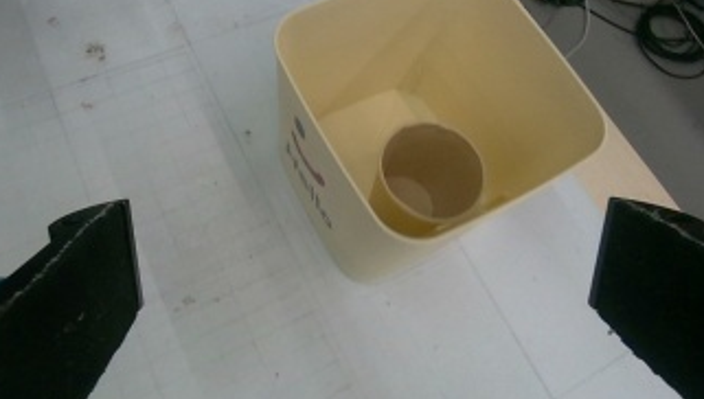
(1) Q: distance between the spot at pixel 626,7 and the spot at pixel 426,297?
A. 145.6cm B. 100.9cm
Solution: A
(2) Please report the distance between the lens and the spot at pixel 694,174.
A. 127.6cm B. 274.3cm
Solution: A
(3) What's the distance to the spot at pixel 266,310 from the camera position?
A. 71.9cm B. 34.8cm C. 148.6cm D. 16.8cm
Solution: B
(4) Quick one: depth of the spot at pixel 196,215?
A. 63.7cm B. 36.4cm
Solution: B
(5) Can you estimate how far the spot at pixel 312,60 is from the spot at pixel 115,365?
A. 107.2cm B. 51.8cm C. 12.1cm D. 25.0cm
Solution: D
